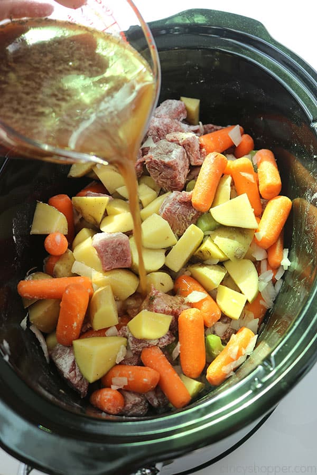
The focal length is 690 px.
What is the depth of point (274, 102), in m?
0.58
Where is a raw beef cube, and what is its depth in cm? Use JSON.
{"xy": [168, 165], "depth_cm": 58.1}
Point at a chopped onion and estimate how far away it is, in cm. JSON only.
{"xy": [40, 341], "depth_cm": 54.6}
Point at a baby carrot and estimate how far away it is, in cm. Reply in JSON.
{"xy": [51, 287], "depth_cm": 54.4}
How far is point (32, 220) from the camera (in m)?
0.58
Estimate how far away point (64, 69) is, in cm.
48.1
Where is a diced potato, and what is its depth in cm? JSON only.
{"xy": [97, 355], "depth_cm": 51.9}
